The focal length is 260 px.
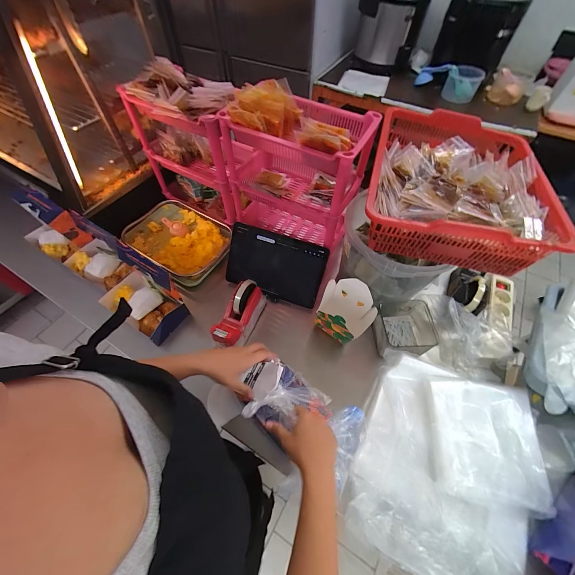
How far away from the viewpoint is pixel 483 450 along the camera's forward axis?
1.631 ft

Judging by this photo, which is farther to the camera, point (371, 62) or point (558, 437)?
point (371, 62)

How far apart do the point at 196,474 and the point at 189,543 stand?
1.64 inches

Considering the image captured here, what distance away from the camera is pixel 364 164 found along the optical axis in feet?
2.116

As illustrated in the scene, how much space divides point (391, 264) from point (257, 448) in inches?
17.45

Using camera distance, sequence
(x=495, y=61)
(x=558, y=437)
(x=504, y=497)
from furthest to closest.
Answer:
1. (x=495, y=61)
2. (x=558, y=437)
3. (x=504, y=497)

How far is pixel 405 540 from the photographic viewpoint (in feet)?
1.296

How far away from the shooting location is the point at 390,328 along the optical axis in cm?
65.1

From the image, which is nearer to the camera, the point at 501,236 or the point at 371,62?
the point at 501,236

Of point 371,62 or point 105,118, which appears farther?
point 371,62

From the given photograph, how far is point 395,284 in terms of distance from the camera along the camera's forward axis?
0.563 meters

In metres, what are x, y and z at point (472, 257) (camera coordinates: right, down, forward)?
(0.321, -0.053, 0.452)

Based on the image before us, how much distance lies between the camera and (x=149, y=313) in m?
0.641

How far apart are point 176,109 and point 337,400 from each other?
2.521 feet

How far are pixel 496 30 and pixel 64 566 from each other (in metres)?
2.375

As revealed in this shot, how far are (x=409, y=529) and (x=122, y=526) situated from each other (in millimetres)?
429

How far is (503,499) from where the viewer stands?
1.522 feet

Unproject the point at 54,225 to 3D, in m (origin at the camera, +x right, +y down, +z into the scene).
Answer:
(-0.612, -0.164, 0.686)

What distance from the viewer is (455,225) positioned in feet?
1.309

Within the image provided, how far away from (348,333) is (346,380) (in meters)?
0.131

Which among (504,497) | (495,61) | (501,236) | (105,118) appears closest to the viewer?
(501,236)

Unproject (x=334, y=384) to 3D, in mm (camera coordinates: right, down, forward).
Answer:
(112, 233, 624)

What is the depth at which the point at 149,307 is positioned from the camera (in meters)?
0.649
